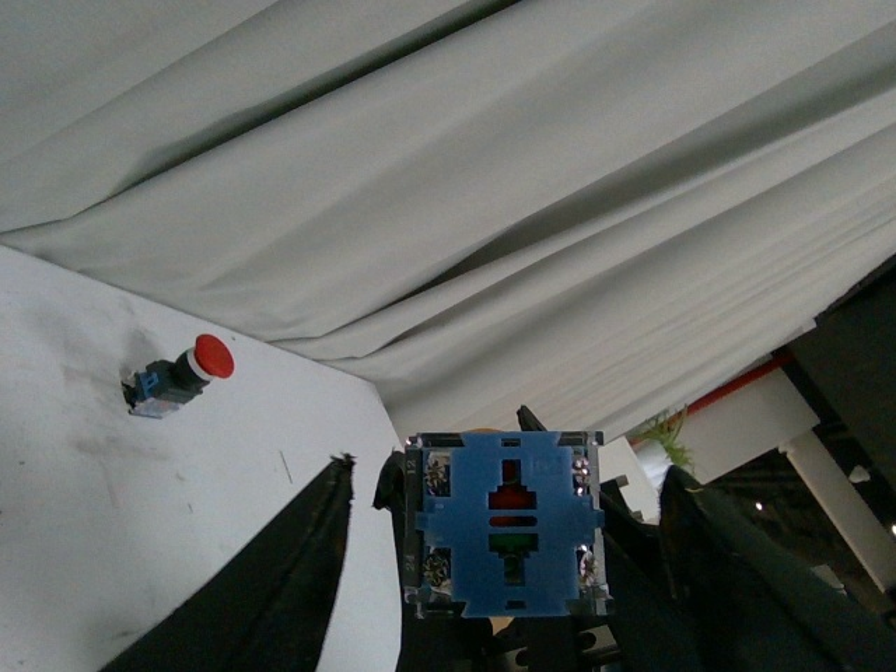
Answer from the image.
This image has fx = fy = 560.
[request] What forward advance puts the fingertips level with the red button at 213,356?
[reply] 28 centimeters
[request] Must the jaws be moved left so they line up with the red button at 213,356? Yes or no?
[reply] yes
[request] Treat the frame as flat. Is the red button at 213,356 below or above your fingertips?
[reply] above
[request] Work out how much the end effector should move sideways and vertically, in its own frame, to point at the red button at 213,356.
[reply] 19 centimeters to the left and 15 centimeters down
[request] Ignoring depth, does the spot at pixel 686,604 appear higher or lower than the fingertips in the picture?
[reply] lower
